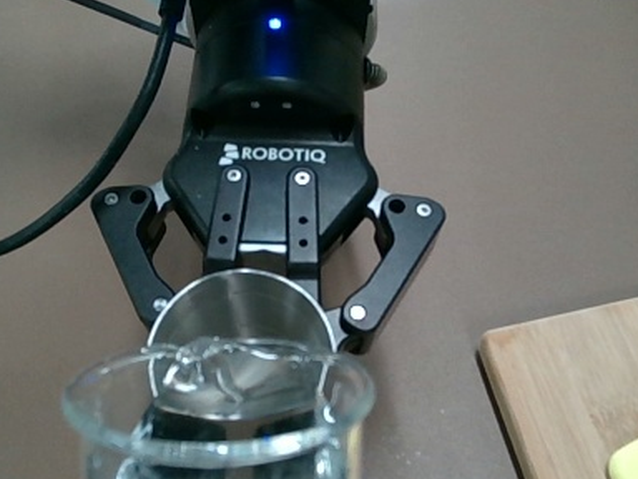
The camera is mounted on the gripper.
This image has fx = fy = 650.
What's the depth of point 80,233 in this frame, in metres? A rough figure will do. 0.41 m.
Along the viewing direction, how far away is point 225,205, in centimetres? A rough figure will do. 22 cm.
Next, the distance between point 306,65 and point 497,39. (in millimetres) 289 mm.
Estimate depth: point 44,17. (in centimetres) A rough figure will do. 53 cm.
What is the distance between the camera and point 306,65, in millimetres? 230 mm.
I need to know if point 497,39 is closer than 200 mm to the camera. Nope.
